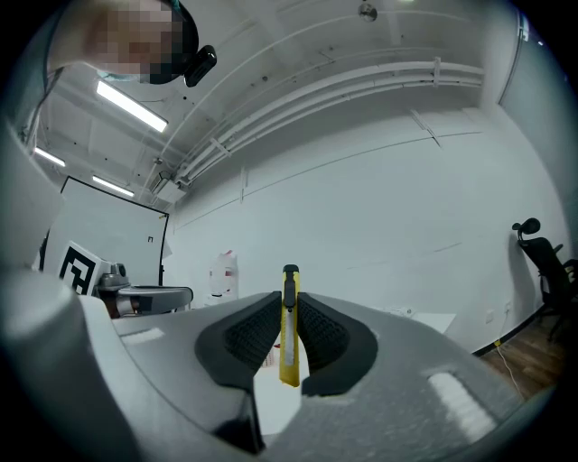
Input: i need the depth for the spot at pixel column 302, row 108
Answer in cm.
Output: 118.1 cm
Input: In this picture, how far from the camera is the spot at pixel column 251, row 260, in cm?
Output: 145.2 cm
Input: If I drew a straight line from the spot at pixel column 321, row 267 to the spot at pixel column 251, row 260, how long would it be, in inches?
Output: 30.3 in
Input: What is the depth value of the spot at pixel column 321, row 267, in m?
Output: 1.098 m
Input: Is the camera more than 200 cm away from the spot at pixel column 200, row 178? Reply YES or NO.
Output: YES
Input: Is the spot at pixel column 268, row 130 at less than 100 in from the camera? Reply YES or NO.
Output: YES
